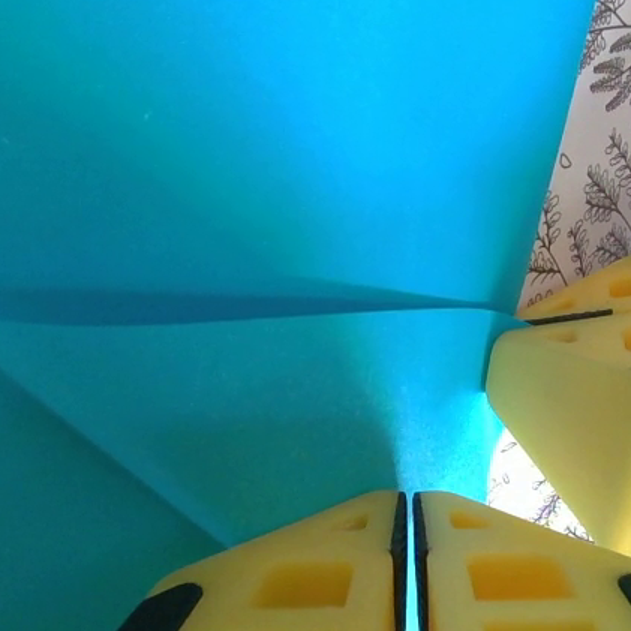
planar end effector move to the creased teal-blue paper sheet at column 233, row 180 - Left by 2.1 cm, up by 5.5 cm
